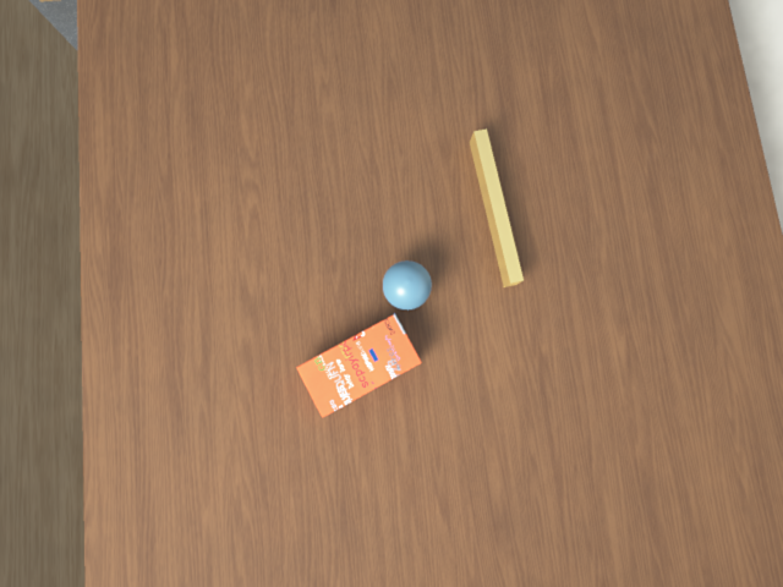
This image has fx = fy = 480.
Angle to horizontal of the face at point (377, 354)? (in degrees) 0
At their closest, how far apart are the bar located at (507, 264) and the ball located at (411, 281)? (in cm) 6.8
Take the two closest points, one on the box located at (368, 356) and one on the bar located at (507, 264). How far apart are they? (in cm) 10.2
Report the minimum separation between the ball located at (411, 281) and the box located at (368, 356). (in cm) 0.7
